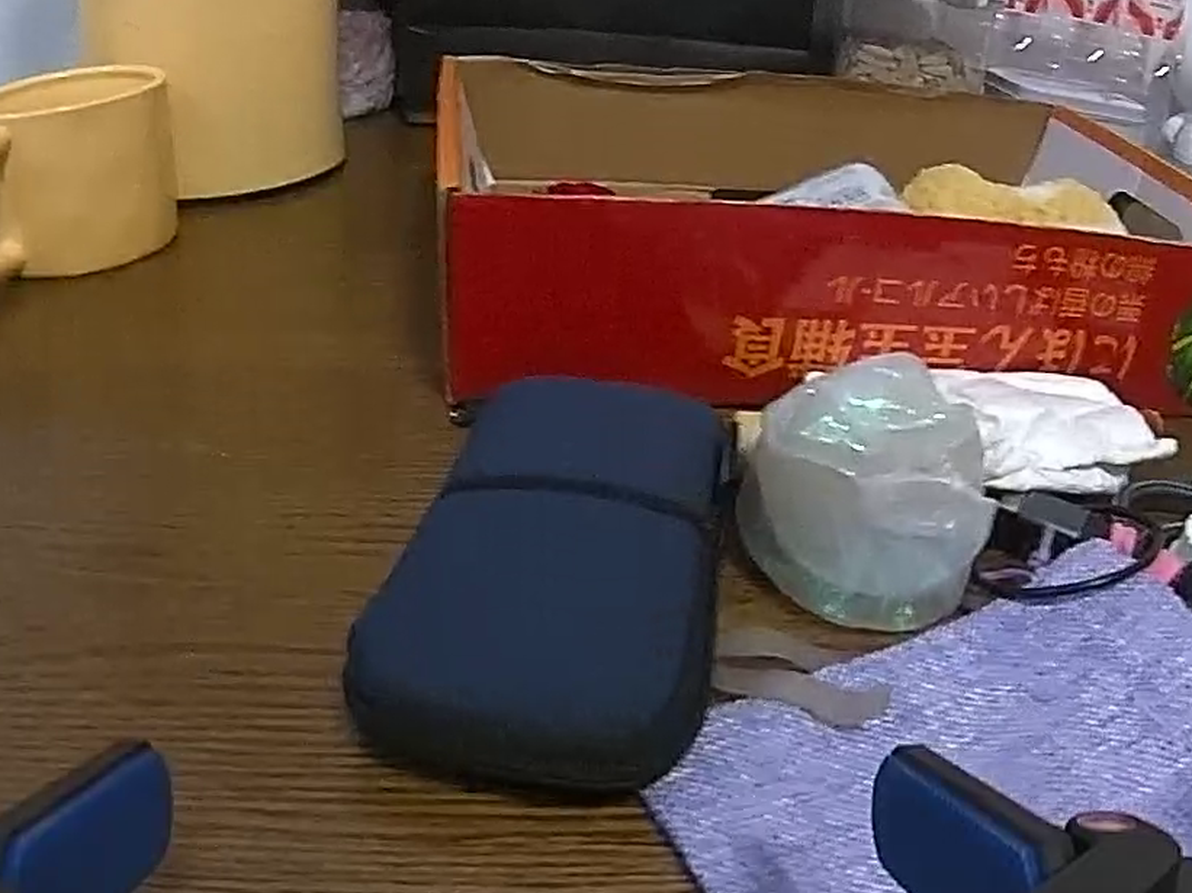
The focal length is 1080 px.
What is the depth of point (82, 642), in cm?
24.6
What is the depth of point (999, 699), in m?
0.222
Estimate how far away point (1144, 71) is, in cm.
67.5
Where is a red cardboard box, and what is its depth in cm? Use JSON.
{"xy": [607, 246], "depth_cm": 30.9}
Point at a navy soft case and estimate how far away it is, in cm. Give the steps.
Position in the image: (535, 639)
Edge pixels: (396, 566), (714, 600)
Apparent span = √((714 − 396)² + (600 − 566)²) = 320 px
Real span ≈ 6.8 cm
Distance = focal length × real span ÷ apparent span = 1080 × 6.8 ÷ 320 = 22.9 cm
